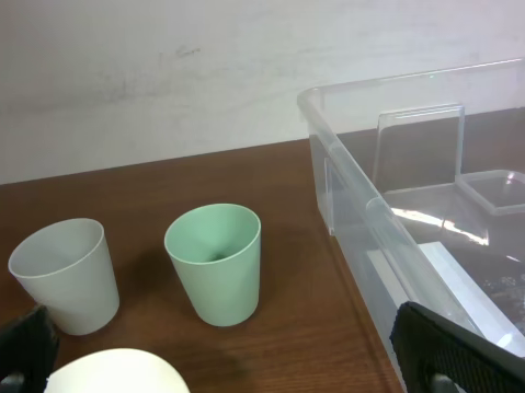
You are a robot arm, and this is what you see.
To push the container located at (444, 143) aside, should the gripper travel along the left or right part of the frame? -> Right
Suppose the image is mirrored so that its top and bottom trade places. Is the white bowl located at (118, 371) then on the left or right side? -> Left
